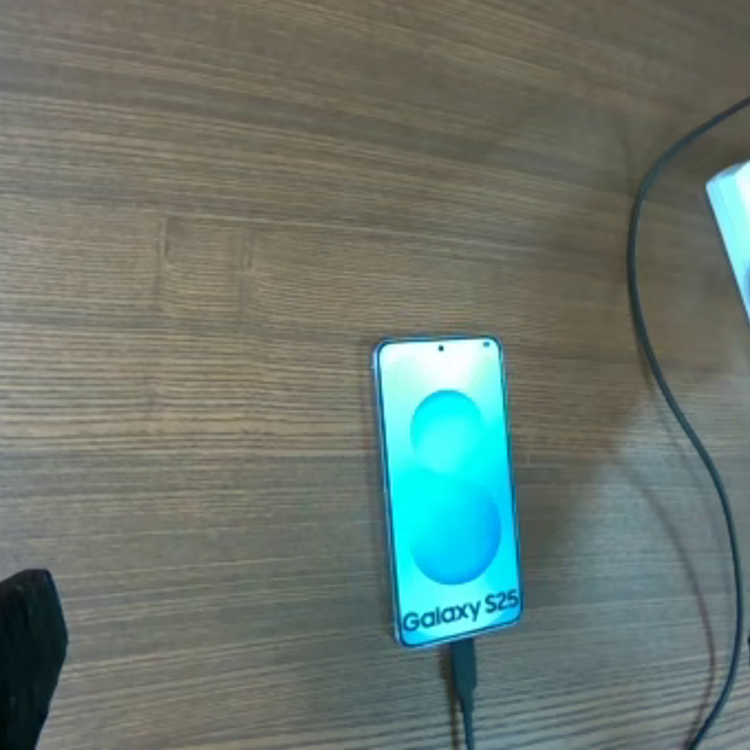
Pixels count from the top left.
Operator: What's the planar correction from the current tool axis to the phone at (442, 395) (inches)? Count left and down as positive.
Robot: -0.5, 4.0
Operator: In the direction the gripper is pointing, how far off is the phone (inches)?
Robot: 9.4
